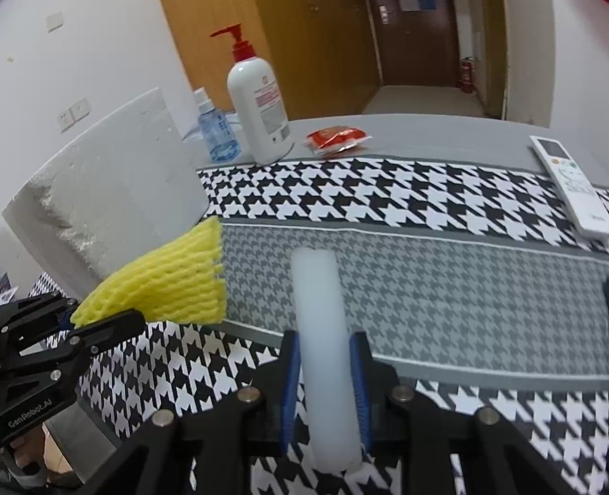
> Length of the straight line joining the white pump bottle at [259, 111] and the surface at [314, 342]? Report lengths in mm. Leave out the unit.
304
> Which sits in front relative to the camera, the surface at [296, 299] or the red packet?
surface at [296, 299]
> State how much farther from the camera the small blue bottle at [214, 135] is than the surface at [326, 329]. Report lengths in mm. Leave out the unit.
295
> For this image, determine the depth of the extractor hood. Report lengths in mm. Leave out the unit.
Can't see any extractor hood
> Where in the image do you see the houndstooth cloth, and how far from the camera (in mm)?
[441, 275], 183 millimetres
